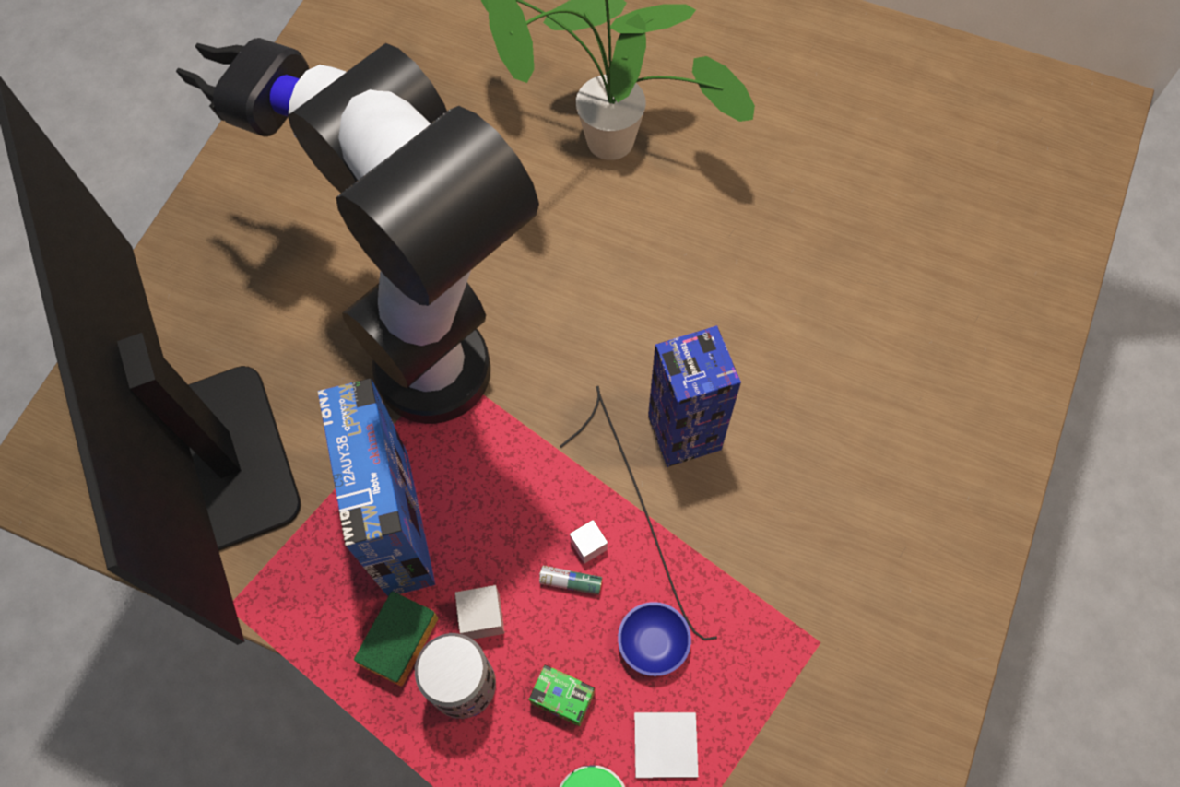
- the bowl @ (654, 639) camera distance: 121.1 cm
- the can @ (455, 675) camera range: 109.4 cm
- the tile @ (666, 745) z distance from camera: 116.1 cm
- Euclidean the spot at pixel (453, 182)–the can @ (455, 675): 53.0 cm
